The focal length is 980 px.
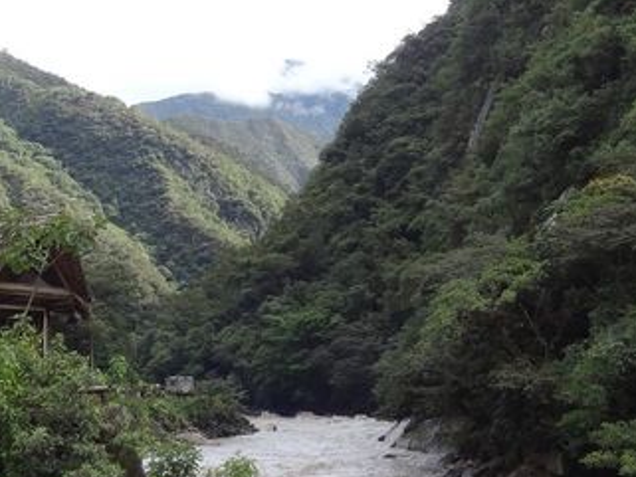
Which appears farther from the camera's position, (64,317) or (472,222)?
(472,222)

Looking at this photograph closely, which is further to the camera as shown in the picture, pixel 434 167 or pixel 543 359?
pixel 434 167

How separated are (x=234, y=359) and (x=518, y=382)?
1337 inches

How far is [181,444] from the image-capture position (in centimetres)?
1100

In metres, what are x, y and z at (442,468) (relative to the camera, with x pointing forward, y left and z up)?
(28.88, -3.55, -6.67)

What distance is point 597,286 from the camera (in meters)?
25.0

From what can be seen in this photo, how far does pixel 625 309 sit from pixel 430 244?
79.4 ft

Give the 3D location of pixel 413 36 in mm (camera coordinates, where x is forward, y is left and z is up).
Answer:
(64460, -6031, 13106)

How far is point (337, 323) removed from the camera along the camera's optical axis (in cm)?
5154

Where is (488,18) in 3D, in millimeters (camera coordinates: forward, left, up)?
(51531, -8641, 11315)

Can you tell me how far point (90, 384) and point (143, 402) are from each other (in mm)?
716

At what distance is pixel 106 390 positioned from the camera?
905 centimetres

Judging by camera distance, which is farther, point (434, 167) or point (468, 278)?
point (434, 167)

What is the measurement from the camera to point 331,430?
139ft

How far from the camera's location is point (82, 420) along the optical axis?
8302mm

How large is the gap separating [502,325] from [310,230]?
34923 millimetres

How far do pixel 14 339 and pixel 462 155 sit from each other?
146 feet

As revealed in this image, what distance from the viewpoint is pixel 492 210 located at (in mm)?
37344

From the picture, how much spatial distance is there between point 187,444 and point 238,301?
4930 cm

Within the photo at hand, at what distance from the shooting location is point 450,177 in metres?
51.2

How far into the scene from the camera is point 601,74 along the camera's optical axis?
33.6 meters

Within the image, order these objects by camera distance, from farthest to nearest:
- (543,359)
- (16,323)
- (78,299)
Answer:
(543,359) > (78,299) > (16,323)

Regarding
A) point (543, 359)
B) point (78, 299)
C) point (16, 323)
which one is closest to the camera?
point (16, 323)
